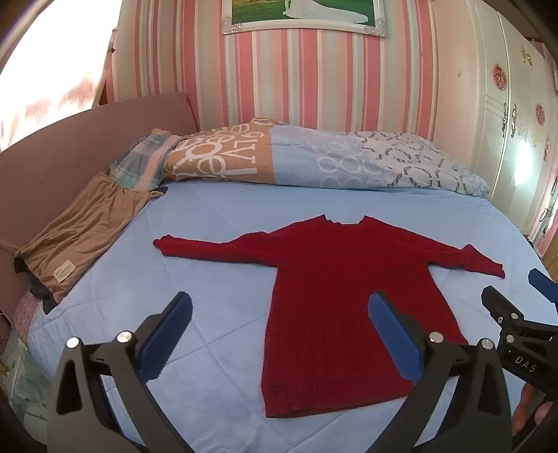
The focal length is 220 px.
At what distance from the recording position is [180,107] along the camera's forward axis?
56.74 inches

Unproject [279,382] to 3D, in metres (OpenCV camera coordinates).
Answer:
(0.001, 0.241, 0.275)

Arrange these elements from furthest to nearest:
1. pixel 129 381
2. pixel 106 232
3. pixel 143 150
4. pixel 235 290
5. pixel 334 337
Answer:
pixel 143 150
pixel 106 232
pixel 235 290
pixel 334 337
pixel 129 381

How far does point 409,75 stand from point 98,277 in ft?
7.505

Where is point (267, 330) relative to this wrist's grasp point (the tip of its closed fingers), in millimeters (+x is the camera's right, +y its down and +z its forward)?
(-21, 150, 231)

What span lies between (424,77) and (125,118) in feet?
7.454

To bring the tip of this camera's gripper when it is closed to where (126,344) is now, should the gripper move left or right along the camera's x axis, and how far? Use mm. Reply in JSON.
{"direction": "left", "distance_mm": 60}

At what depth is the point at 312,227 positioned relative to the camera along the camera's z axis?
635mm

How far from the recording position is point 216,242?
0.597 meters

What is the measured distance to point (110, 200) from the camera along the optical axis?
0.711 metres

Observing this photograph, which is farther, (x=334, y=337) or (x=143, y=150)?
(x=143, y=150)

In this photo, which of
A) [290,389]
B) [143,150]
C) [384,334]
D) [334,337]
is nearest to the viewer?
[384,334]

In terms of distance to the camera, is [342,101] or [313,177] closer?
[313,177]

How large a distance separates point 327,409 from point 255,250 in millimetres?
407

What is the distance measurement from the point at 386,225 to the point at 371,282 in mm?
262

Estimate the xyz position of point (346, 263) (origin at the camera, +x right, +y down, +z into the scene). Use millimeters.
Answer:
(167, 85, 505)

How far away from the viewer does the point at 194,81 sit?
4.771 feet

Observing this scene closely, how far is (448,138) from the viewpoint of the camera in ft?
3.983

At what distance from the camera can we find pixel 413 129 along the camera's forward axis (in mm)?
1466

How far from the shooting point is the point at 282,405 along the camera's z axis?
0.781 ft

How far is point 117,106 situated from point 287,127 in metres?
1.083

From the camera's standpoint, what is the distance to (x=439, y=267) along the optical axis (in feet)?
1.552

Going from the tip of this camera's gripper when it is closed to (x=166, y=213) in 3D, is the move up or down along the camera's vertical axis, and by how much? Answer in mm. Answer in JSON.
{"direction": "up", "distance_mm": 96}

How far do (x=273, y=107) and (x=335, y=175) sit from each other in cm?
109.0

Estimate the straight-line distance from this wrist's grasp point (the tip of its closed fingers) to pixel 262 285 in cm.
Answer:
34.9

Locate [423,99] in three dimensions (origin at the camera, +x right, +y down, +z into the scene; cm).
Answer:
(125.3, -111.9, 128.9)

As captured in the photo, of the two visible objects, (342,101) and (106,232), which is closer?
(106,232)
